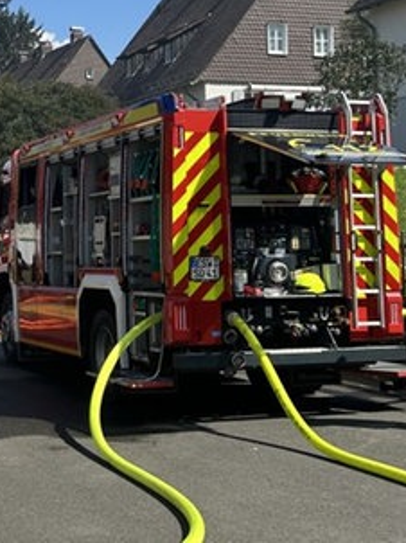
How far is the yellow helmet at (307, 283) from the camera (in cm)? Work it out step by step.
Endpoints: (292, 278), (325, 285)
Physical size ≈ 28.5 cm
Apparent size = √((325 − 292)² + (285 − 278)²) = 34 px
Focal length ≈ 1160 px
Depth = focal length × physical size ÷ apparent size = 1160 × 28.5 ÷ 34 = 972.4 cm
